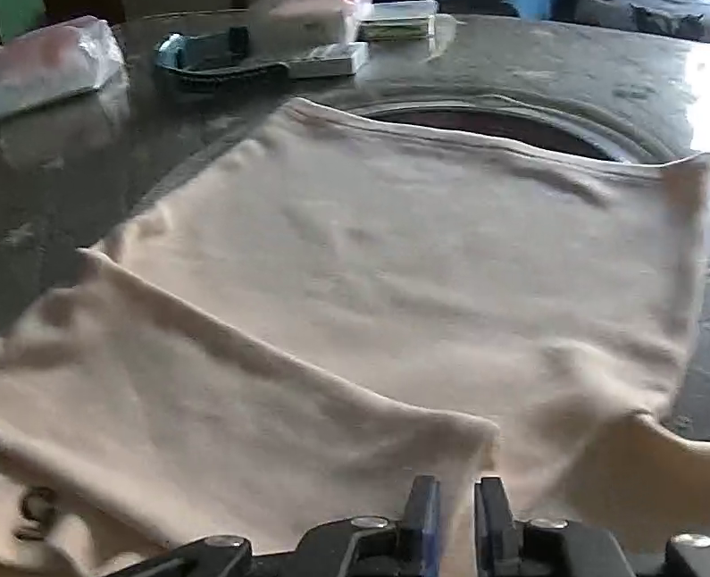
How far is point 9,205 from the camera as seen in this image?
420 millimetres

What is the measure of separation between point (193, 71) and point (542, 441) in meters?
0.45

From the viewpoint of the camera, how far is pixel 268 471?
0.690ft

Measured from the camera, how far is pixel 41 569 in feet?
0.59

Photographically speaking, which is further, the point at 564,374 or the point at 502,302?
the point at 502,302

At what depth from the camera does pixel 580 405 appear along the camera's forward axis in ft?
0.66

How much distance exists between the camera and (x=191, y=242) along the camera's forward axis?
1.106 feet

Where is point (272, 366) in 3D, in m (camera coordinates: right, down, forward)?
(-0.031, 0.028, 0.243)

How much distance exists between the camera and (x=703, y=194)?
0.29 metres

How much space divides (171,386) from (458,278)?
12.9 cm

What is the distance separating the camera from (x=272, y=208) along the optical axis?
35.5 cm

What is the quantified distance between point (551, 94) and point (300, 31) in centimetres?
21.8

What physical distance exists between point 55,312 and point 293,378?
0.413 feet

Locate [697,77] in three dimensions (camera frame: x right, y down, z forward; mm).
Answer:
(260, -170, 450)

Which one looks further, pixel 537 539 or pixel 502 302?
pixel 502 302

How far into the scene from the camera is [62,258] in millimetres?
348

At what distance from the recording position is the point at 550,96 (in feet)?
1.43

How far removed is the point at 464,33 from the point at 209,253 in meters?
0.36

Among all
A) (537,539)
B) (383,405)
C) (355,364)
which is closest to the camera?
(537,539)

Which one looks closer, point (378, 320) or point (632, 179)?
point (378, 320)

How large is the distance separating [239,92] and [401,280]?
287 mm

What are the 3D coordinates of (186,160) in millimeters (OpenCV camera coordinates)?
(-111, -84, 420)

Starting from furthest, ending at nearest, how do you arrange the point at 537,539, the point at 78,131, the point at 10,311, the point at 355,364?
the point at 78,131, the point at 10,311, the point at 355,364, the point at 537,539
